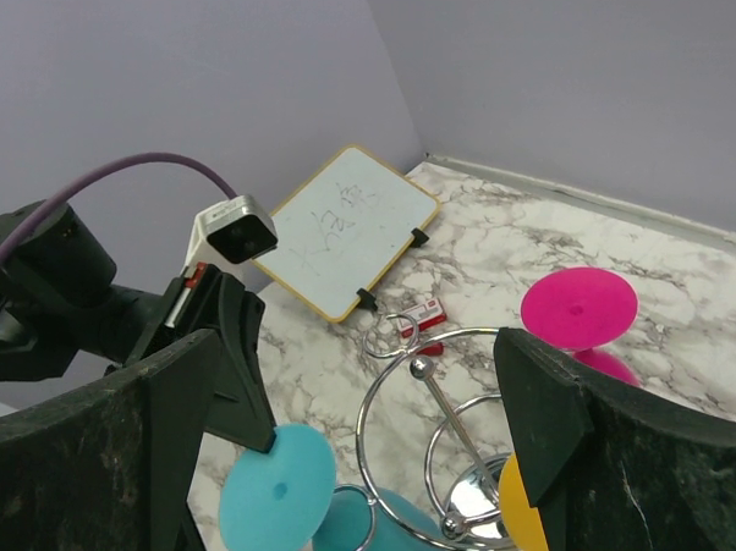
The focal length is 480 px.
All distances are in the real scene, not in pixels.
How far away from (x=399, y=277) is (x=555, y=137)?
0.329 m

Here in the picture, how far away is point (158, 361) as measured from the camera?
11.3 cm

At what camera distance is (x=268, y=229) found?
1.175ft

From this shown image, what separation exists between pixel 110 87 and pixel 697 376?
83.9cm

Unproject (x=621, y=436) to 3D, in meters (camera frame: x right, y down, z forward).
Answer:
(0.040, 0.026, 0.074)

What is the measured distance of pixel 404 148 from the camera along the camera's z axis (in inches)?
40.91

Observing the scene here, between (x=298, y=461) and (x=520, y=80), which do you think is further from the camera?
(x=520, y=80)

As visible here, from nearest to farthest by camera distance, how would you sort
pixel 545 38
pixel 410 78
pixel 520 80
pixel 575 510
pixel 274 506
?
pixel 575 510 < pixel 274 506 < pixel 545 38 < pixel 520 80 < pixel 410 78

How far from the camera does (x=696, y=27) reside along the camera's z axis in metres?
0.487

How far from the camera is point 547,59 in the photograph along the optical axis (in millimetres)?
657

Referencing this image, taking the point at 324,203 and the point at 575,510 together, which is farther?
the point at 324,203

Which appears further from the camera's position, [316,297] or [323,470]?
[316,297]

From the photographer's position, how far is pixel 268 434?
282 millimetres

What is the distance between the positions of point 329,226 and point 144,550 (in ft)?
2.339

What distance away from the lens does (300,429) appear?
0.282m

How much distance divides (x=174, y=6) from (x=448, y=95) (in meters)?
0.470

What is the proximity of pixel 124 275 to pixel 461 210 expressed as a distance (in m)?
0.584

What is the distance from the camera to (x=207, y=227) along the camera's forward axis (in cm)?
34.3

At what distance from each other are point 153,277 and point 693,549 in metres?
0.877

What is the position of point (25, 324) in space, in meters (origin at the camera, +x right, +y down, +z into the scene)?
(-0.246, 0.035, 0.346)

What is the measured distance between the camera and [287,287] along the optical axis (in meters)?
0.744

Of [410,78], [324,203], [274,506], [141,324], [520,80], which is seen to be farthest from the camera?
[410,78]

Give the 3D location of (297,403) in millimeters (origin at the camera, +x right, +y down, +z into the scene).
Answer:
(-99, 181, 680)
